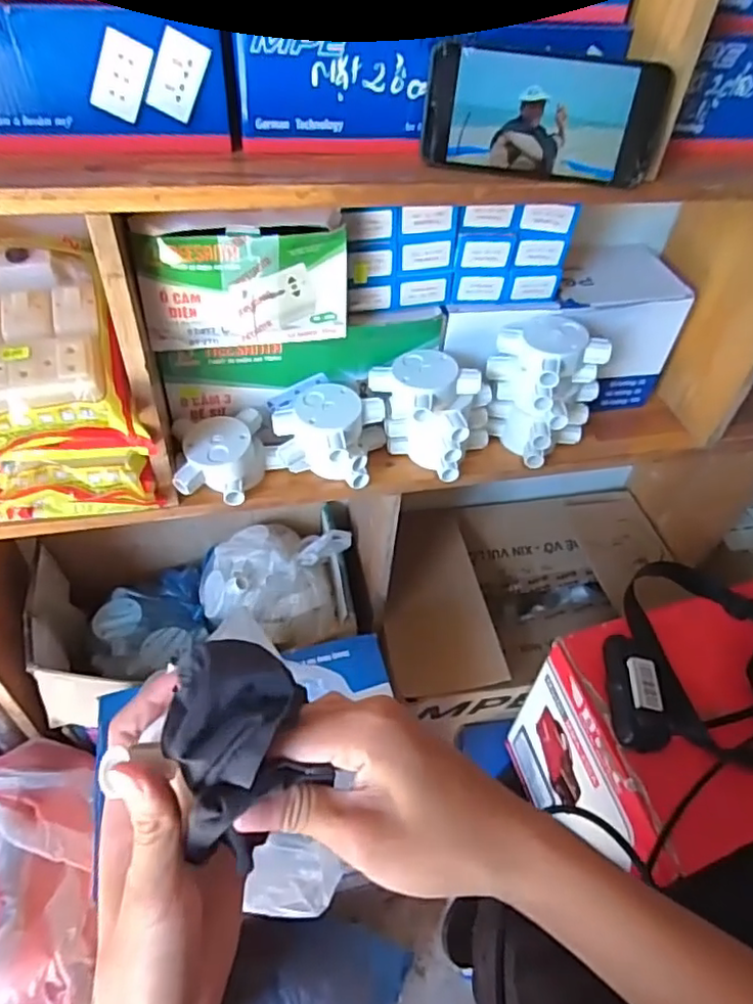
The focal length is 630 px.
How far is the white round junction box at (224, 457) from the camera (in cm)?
61.8
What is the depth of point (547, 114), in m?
0.443
